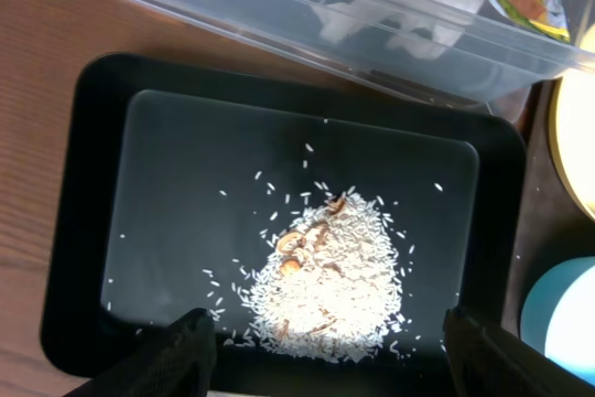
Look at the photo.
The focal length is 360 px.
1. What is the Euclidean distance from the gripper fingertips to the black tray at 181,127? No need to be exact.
approximately 19cm
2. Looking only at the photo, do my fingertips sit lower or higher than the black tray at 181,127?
lower
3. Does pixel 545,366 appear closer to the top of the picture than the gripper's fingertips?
no
